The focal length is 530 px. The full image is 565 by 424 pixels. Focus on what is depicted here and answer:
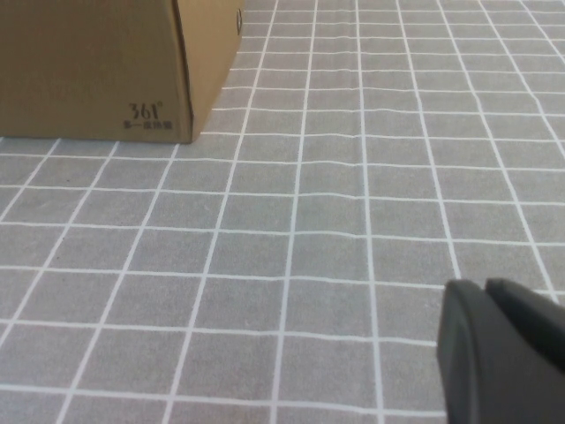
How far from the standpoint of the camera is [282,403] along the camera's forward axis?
0.810 ft

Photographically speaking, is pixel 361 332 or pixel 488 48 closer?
pixel 361 332

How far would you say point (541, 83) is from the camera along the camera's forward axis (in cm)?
48.3

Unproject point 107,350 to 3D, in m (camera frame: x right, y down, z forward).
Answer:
(-0.085, 0.067, 0.272)

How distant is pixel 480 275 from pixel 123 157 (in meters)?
0.267

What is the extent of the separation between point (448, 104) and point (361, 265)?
8.44 inches

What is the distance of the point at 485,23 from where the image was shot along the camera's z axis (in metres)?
0.595

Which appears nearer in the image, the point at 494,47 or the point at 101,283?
the point at 101,283

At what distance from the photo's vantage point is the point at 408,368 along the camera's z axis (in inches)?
10.21

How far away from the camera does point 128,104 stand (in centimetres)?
40.1

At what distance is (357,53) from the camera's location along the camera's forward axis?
0.543 m

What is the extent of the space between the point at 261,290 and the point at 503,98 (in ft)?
0.985

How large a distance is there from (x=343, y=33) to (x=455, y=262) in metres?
0.357

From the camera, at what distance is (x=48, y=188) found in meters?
0.379

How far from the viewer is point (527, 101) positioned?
459mm

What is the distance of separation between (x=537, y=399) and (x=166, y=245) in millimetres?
279

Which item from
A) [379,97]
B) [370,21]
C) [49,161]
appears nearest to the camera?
[49,161]

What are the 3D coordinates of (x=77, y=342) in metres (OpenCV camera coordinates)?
(-0.102, 0.064, 0.277)

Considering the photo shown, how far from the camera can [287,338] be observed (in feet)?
0.899

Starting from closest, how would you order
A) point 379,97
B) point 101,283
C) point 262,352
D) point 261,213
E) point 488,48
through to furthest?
point 262,352 → point 101,283 → point 261,213 → point 379,97 → point 488,48

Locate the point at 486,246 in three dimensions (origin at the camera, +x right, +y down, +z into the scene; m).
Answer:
(0.128, 0.017, 0.324)

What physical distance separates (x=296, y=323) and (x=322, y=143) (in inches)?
7.04

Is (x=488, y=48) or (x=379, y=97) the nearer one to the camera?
(x=379, y=97)
